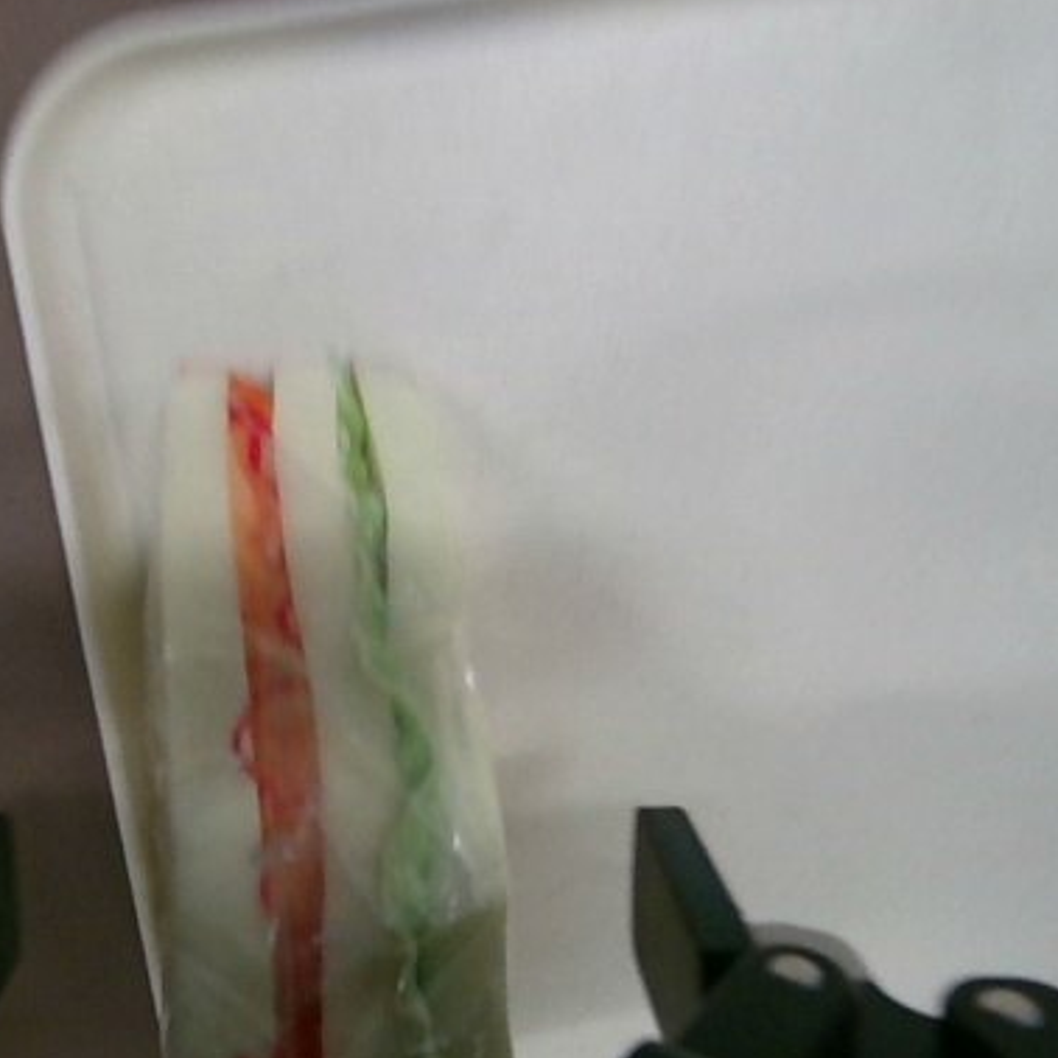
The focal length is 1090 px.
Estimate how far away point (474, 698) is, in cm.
22.2
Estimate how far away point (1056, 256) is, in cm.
21.5
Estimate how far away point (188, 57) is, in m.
0.207
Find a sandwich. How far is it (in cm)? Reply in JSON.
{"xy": [334, 841], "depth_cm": 16.4}
